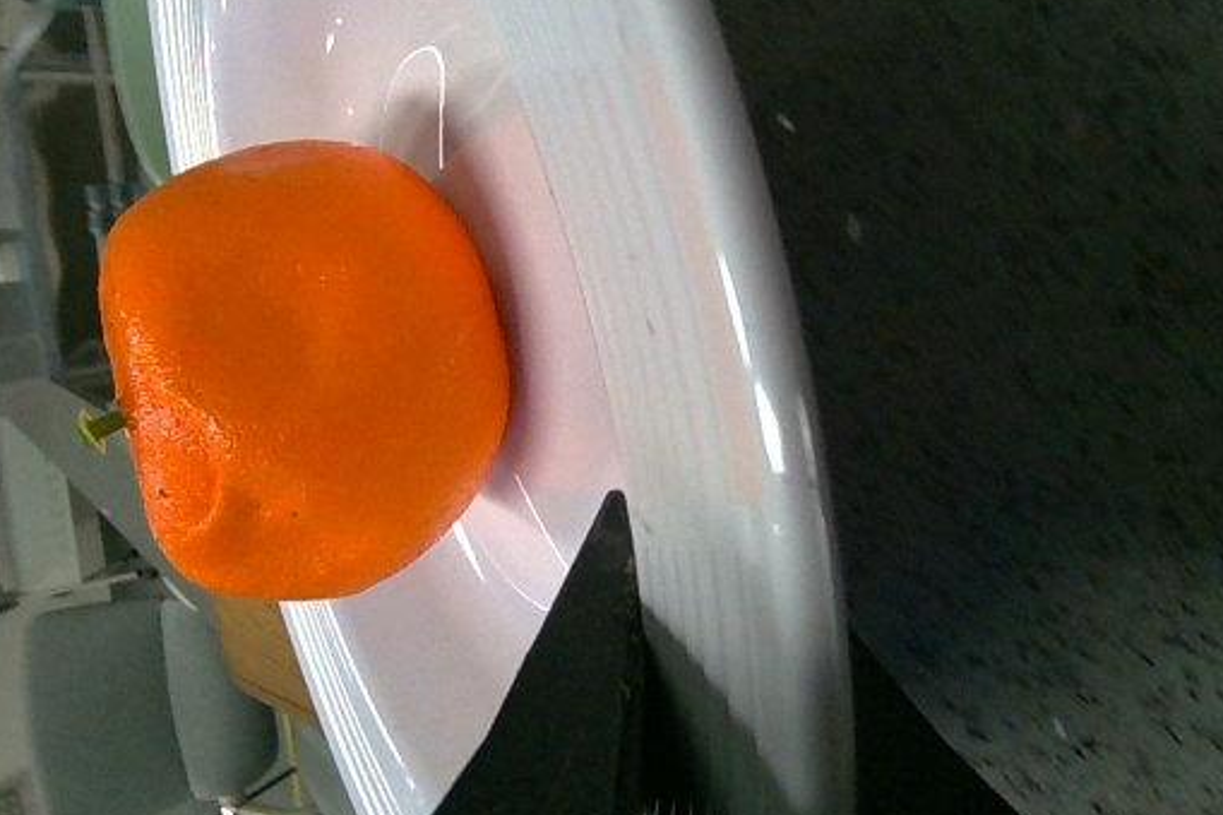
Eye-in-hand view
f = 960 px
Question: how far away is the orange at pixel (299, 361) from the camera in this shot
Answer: Looks like 12.8 centimeters.

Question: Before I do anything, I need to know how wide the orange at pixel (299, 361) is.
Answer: About 5.5 centimeters, judging by the image.

